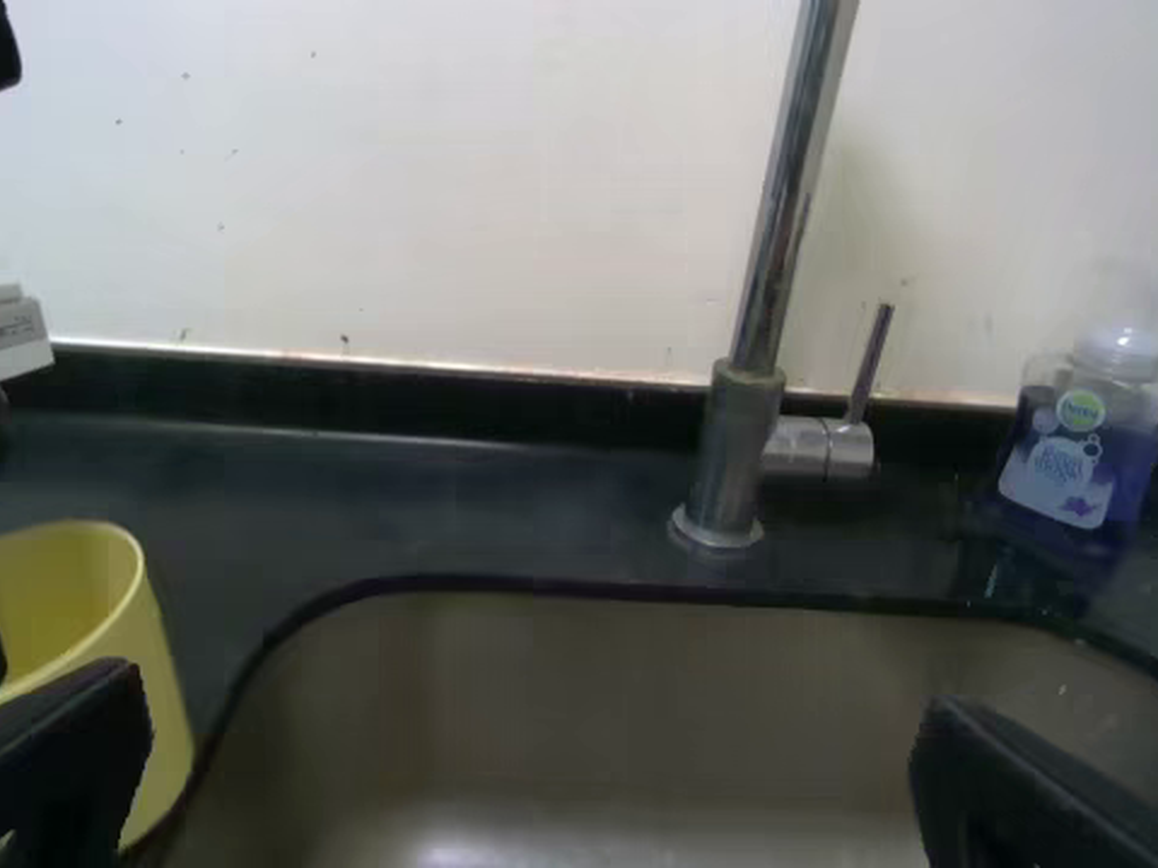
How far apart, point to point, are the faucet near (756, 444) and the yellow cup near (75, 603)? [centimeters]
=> I get 30.2 centimeters.
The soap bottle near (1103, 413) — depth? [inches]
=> That's 16.6 inches.
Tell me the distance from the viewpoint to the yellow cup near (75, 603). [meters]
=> 0.251 meters.
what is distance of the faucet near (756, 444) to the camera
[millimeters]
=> Somewhere near 398 millimeters.
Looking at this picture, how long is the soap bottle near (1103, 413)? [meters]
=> Maybe 0.131 meters.
